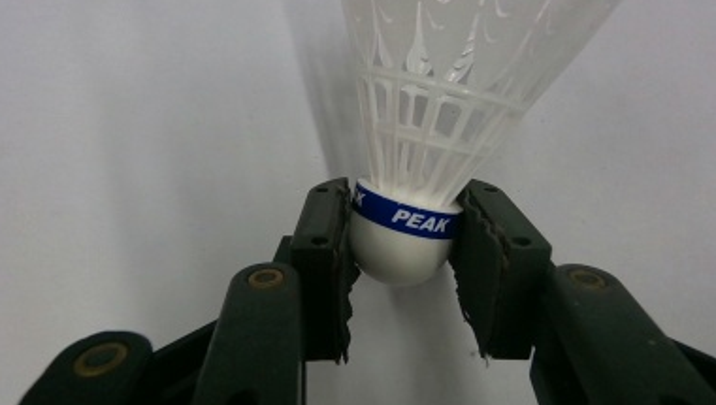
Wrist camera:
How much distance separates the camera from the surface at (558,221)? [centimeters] 13cm
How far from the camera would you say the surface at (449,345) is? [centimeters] 13cm
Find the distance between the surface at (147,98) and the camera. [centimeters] 14cm
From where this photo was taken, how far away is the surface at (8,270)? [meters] 0.14m
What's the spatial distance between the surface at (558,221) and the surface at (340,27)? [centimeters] 9cm
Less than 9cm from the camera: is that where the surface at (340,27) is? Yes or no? No
